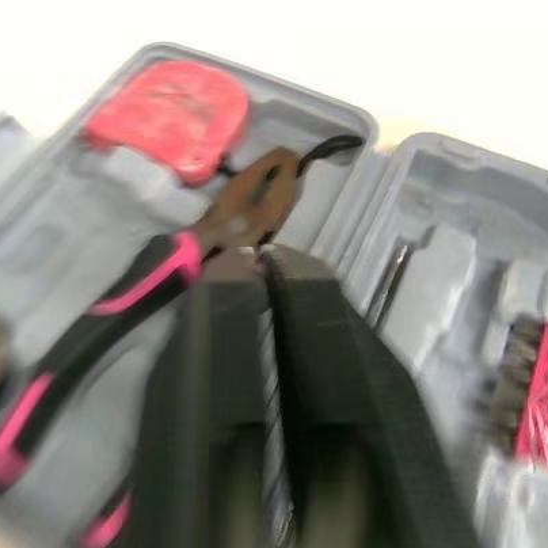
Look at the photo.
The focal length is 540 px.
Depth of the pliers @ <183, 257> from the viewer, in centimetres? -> 18.9 centimetres
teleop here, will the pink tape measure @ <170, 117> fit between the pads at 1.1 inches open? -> No
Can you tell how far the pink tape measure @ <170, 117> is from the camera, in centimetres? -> 22.7 centimetres
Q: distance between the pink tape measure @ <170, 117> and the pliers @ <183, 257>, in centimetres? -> 6.9 centimetres
